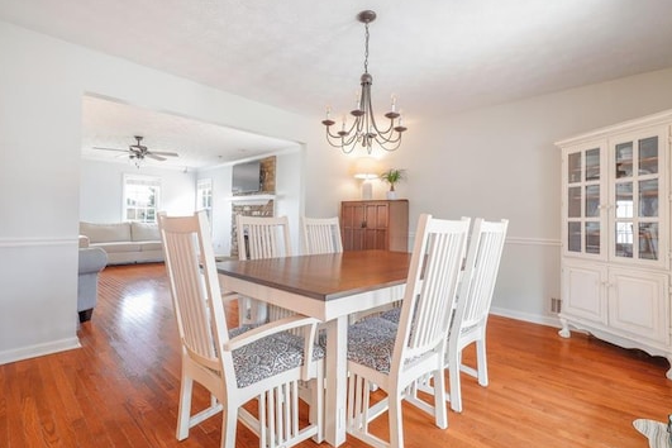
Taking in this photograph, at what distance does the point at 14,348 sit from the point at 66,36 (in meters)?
2.32

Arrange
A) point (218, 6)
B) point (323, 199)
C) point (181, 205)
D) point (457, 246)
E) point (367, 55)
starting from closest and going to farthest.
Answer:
1. point (457, 246)
2. point (218, 6)
3. point (367, 55)
4. point (323, 199)
5. point (181, 205)

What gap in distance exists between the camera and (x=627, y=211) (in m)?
2.76

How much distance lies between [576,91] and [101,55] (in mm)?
4339

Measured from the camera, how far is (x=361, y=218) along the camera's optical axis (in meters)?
4.58

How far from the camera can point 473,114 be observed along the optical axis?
13.2 feet

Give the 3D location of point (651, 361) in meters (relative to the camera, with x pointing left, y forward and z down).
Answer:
(-2.40, 2.73, 1.04)

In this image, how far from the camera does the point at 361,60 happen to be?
2.73 meters

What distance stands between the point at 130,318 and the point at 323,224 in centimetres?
221

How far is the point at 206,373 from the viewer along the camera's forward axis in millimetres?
1407

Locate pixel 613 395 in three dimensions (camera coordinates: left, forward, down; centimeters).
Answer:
(-168, 218, 104)

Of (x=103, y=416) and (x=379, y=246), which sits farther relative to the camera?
(x=379, y=246)

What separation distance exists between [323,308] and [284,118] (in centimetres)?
323

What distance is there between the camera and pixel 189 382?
5.11 feet

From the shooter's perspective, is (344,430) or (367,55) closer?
(344,430)

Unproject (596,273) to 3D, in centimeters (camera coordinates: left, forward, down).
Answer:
(-217, 294, 41)

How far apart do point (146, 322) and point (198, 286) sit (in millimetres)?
2496

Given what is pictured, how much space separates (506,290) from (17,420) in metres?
4.18

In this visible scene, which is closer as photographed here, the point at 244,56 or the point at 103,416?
the point at 103,416

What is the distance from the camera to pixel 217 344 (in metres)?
1.25

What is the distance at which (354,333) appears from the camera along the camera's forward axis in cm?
178

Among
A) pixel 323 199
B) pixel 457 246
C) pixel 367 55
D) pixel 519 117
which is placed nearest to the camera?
pixel 457 246

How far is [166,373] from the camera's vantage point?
7.22 feet
